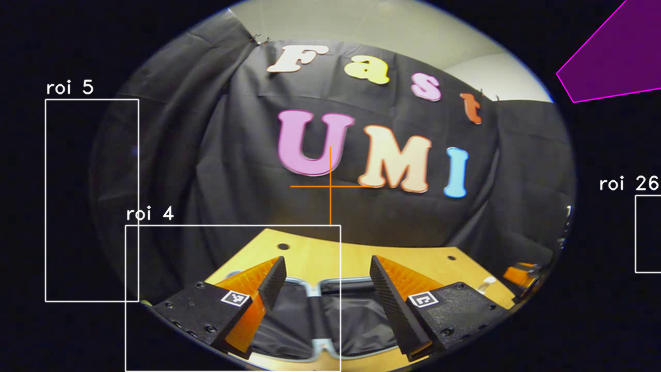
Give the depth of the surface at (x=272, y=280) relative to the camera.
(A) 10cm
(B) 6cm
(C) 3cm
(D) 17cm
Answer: A
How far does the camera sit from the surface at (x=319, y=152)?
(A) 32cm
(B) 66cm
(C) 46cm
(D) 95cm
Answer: B
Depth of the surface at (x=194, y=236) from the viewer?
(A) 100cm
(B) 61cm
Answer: B
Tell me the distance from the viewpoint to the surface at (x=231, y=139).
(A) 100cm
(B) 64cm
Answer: B
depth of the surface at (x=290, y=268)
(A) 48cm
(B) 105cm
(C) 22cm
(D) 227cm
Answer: A
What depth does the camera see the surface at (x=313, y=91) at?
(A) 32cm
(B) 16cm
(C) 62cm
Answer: C
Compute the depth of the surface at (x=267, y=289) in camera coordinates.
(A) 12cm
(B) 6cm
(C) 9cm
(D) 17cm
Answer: C
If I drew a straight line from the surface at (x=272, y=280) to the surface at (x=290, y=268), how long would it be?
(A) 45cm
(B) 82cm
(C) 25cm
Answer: A
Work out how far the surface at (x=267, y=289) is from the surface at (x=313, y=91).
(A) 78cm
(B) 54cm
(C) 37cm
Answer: A
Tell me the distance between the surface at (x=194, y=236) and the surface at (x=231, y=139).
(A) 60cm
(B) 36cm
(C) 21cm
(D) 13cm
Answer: A
